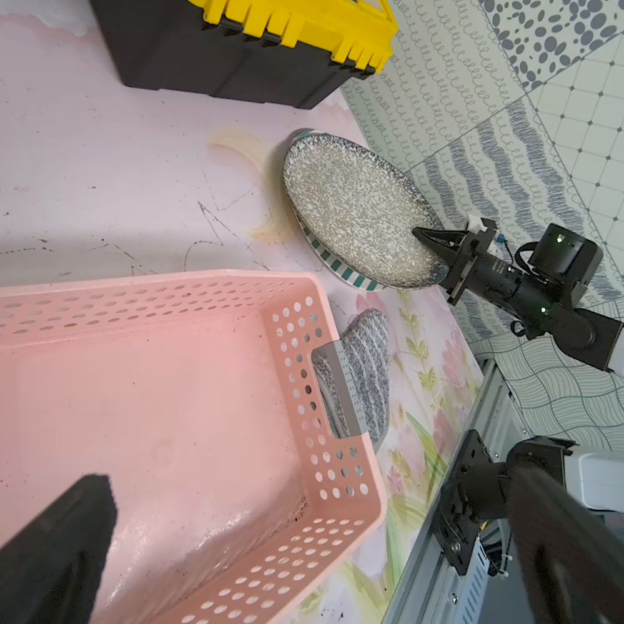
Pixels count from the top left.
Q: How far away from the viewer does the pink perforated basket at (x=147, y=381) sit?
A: 33.1 centimetres.
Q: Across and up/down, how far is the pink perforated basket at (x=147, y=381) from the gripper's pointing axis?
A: 13.0 centimetres left, 14.2 centimetres down.
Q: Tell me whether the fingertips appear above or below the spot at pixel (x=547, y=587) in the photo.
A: Above.
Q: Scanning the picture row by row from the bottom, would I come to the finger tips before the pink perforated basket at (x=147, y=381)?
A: Yes.
